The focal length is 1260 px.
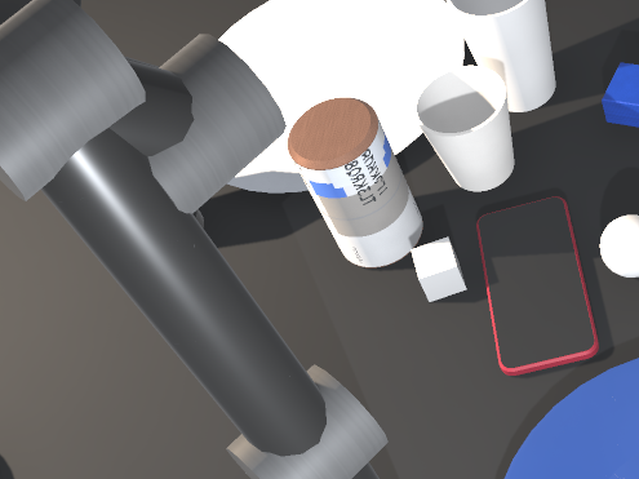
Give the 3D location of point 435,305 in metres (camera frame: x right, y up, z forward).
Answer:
(0.083, -0.047, 0.897)

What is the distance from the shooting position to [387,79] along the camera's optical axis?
1.053 meters

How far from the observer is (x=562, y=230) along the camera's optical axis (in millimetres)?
889

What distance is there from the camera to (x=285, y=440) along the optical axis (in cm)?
60.1

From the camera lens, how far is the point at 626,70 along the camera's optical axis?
36.92 inches

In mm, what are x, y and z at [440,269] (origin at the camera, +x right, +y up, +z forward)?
(85, -21, 879)

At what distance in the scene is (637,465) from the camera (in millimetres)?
764

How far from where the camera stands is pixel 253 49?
1.125 metres

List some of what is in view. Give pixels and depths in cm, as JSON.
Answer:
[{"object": "ball", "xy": [631, 245], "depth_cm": 82.3}, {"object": "cup", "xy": [462, 110], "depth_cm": 95.2}]

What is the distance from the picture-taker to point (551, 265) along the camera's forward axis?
34.39 inches

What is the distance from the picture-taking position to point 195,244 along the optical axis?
20.91 inches
